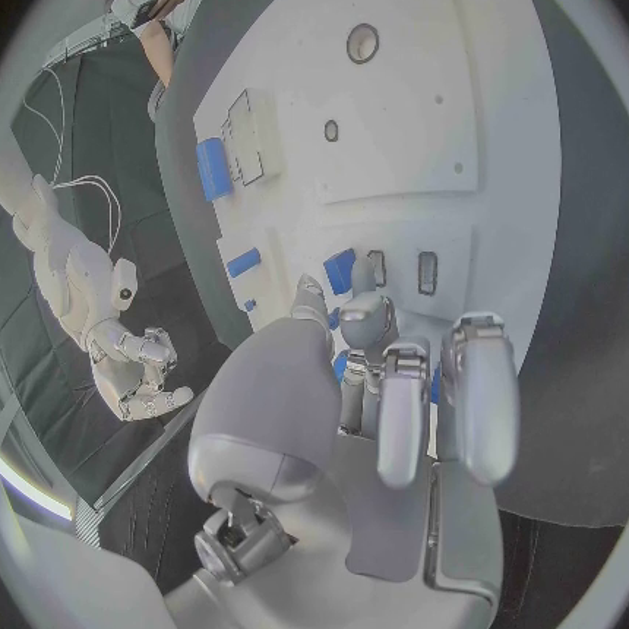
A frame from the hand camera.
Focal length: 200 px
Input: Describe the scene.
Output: A robot hand with smooth grey fingers reaches over a white board that has several holes and recesses. Blue pieces of different shapes lie on the board. To the left, another white robotic arm and hand hangs over a dark floor, and part of a person is visible at the top.
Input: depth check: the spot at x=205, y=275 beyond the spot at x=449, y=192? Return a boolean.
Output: true
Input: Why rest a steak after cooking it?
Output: Resting helps the meat hold on to its juices when it is cut.
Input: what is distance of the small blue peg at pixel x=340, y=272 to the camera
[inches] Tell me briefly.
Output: 5.1 inches, roughly.
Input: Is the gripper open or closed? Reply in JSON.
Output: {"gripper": "open"}
